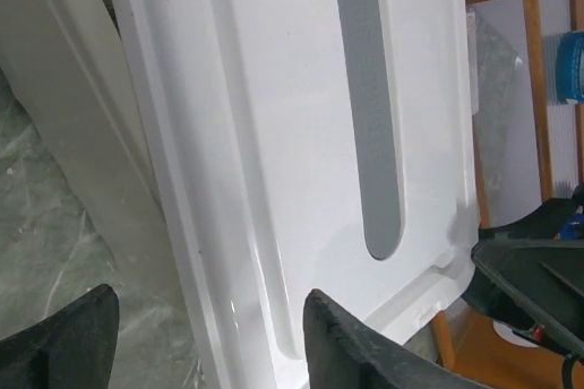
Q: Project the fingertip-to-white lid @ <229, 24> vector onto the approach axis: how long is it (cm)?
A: 7.1 cm
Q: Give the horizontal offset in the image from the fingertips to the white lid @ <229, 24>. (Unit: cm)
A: 0.5 cm right
